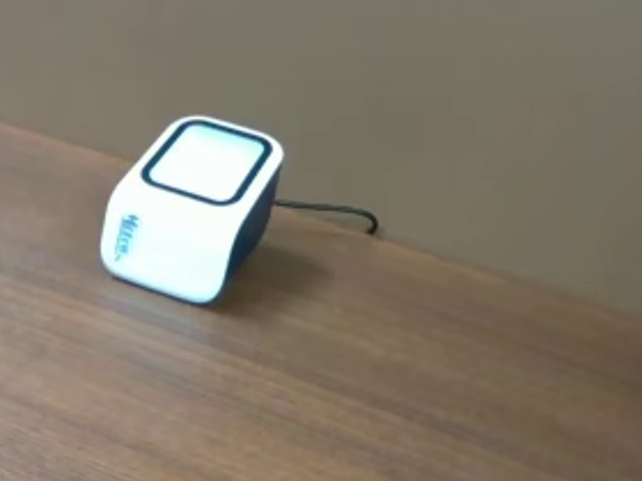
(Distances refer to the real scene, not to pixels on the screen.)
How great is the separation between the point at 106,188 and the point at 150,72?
0.112 metres

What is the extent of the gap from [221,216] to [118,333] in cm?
9.6

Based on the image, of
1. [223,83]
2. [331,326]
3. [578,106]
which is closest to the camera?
[331,326]

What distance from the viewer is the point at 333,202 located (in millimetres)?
648

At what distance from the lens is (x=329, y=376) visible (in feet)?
1.479

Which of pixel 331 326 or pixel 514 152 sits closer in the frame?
pixel 331 326

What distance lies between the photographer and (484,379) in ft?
1.579

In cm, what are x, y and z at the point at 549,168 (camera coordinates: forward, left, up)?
(58.4, -18.0, 5.7)

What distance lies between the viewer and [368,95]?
1.983 feet

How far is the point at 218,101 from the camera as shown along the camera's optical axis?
0.642 metres

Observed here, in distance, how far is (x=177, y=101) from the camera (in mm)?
654

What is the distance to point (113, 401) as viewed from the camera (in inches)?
15.42

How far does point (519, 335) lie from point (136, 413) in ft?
0.934

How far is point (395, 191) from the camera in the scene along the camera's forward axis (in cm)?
62.8

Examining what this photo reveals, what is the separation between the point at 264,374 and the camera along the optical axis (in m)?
0.438

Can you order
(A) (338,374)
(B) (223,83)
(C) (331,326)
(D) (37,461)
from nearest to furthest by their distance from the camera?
(D) (37,461) → (A) (338,374) → (C) (331,326) → (B) (223,83)

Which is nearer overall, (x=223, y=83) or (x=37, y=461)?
(x=37, y=461)

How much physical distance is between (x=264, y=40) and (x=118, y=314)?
0.269 m

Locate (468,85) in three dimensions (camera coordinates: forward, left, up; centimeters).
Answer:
(57.9, -11.6, 12.1)

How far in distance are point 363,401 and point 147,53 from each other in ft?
1.230

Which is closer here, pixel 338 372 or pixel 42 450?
pixel 42 450

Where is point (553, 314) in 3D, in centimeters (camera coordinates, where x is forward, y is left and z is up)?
(58.0, -18.2, -5.8)

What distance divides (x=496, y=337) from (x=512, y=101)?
184 mm
